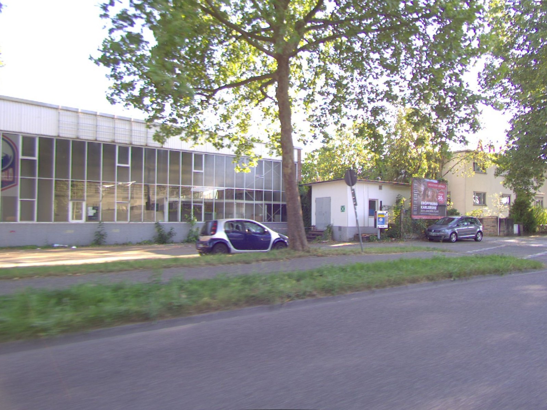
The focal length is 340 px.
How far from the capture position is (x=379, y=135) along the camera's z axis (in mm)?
13109

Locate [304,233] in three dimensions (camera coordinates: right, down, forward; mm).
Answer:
(1068, 950, 11463)

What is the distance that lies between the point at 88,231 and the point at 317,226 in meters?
14.7

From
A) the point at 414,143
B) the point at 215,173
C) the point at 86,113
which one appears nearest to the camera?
the point at 86,113

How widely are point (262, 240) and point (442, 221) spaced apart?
14.2 meters

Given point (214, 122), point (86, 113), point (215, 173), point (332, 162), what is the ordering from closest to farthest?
point (214, 122) → point (86, 113) → point (215, 173) → point (332, 162)

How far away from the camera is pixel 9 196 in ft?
64.0

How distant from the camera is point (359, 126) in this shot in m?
13.2

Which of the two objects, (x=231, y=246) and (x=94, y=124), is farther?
(x=94, y=124)

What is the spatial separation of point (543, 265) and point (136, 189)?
225ft

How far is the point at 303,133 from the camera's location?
51.1 ft

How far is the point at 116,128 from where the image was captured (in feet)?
72.5

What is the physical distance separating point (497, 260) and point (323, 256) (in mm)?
5440

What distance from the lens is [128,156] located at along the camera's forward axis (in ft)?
74.1

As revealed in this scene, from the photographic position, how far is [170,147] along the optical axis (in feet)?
78.5

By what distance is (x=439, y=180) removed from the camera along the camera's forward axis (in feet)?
76.1

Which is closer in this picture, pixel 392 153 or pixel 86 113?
pixel 86 113

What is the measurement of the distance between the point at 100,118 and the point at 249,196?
40.4 ft

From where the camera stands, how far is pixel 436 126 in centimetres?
1068

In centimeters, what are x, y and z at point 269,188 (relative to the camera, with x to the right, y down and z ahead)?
(-40, -155, 3325)

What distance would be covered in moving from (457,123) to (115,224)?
20255 mm

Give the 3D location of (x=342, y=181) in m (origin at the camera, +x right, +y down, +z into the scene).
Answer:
(4.47, -1.43, 21.68)

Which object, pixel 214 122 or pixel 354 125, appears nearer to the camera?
pixel 354 125
